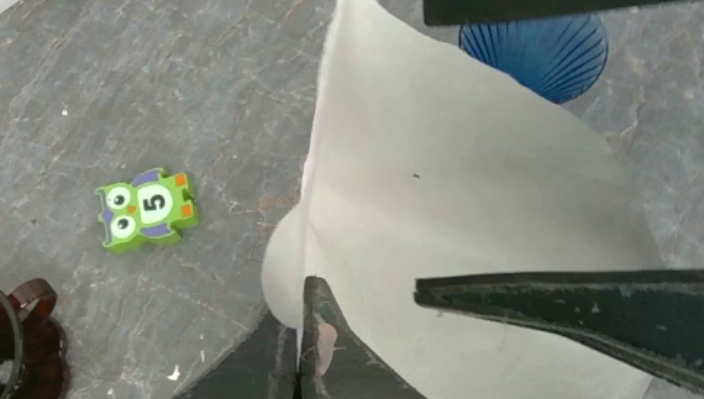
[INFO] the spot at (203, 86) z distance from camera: 50.4 centimeters
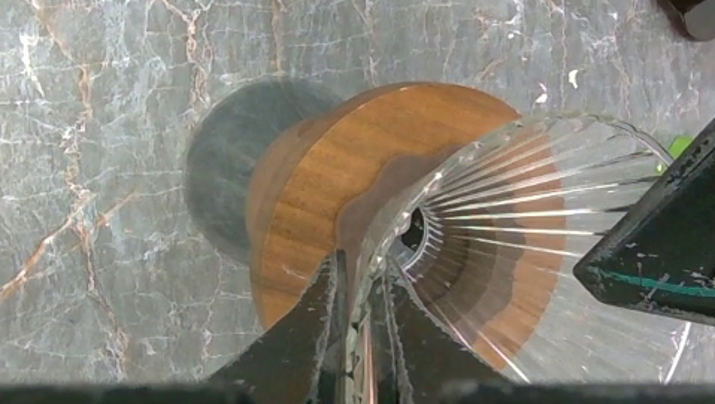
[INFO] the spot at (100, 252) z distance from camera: 28.4 centimeters
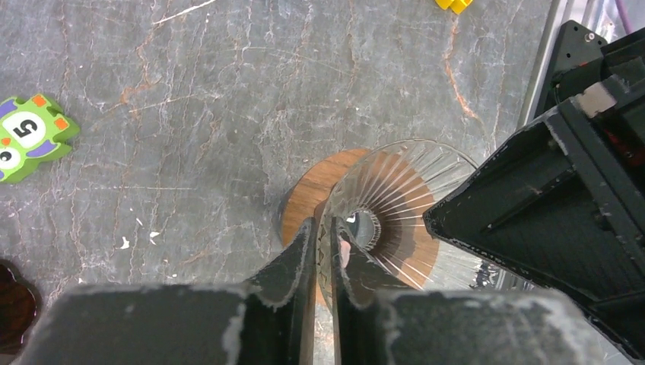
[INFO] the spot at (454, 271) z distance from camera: 36.5 centimeters
